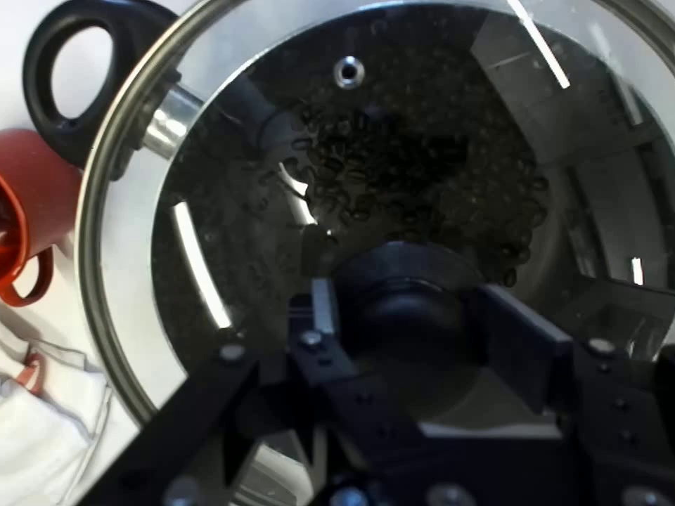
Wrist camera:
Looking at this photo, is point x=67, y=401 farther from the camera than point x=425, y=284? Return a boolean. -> true
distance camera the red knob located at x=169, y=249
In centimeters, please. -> I don't see the red knob anywhere in the frame.
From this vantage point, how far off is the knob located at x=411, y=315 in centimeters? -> I'd estimate 15.2 cm.
